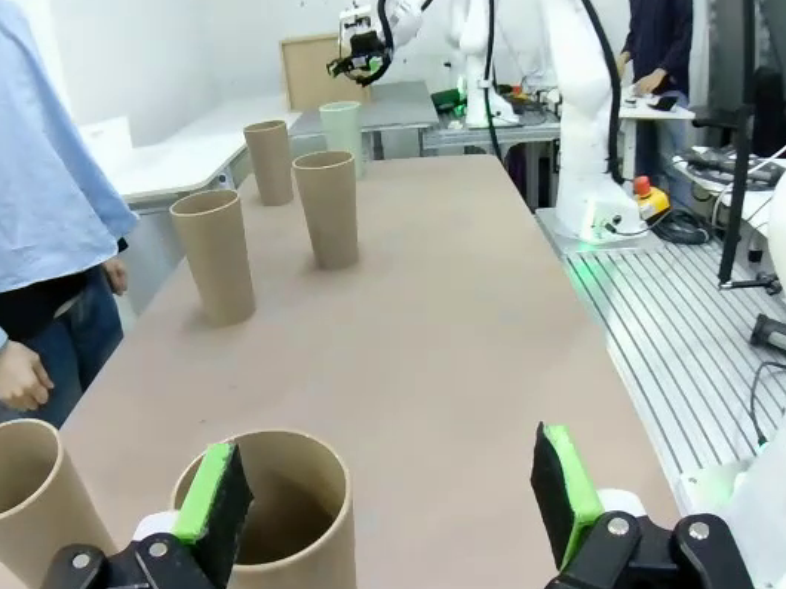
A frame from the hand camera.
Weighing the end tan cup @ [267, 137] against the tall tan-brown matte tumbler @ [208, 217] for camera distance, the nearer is the tall tan-brown matte tumbler.
